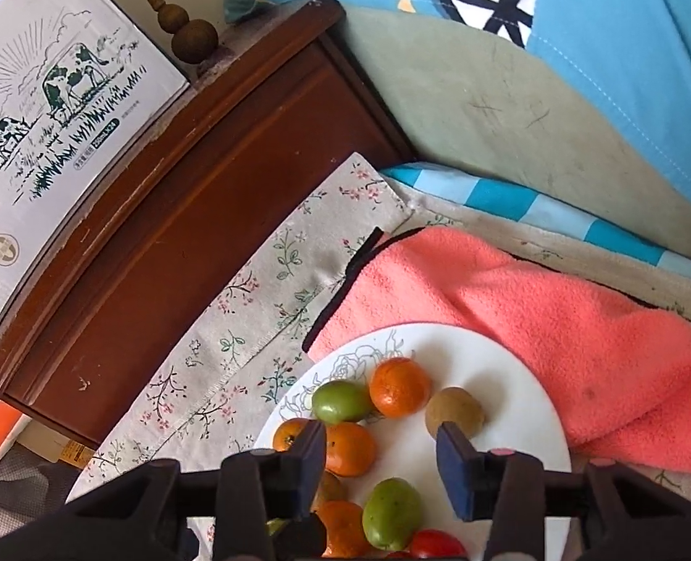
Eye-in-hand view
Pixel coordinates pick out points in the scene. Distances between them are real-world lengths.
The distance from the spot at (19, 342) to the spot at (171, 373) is 14 cm.
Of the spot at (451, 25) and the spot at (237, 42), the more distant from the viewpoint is the spot at (237, 42).
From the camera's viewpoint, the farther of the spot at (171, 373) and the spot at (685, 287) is the spot at (171, 373).
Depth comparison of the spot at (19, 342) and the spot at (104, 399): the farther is the spot at (104, 399).
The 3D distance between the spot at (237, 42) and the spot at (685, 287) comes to 41 cm.
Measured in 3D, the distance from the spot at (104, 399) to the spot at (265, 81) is 33 cm.
